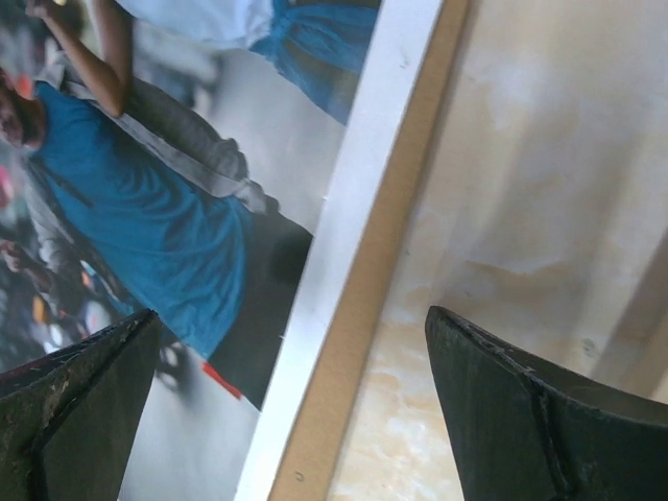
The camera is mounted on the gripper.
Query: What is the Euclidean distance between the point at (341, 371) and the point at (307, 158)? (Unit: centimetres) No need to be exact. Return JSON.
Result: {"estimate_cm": 8}
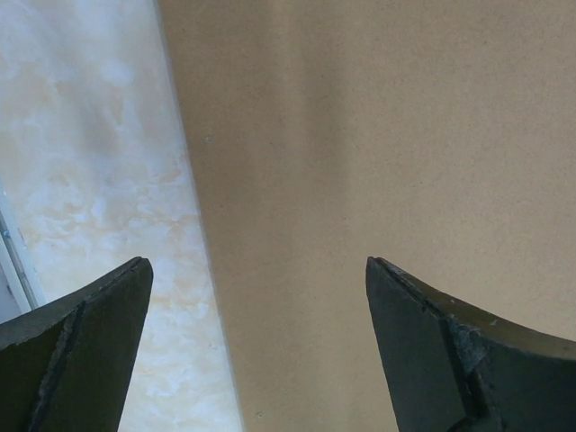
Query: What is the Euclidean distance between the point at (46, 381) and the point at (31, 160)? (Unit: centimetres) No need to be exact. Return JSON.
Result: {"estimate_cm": 19}
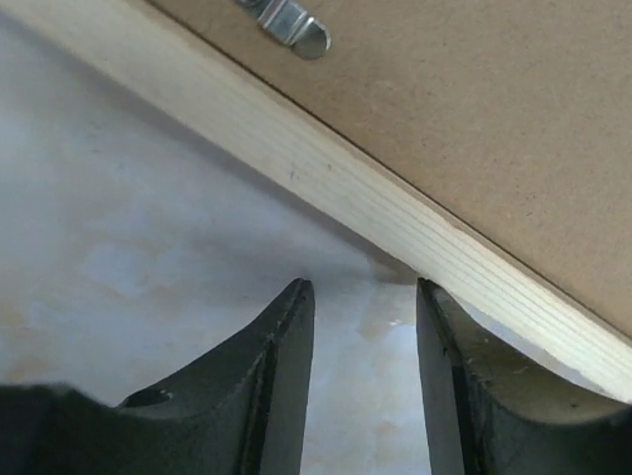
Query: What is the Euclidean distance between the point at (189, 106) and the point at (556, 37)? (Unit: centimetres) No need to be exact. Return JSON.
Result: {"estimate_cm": 9}
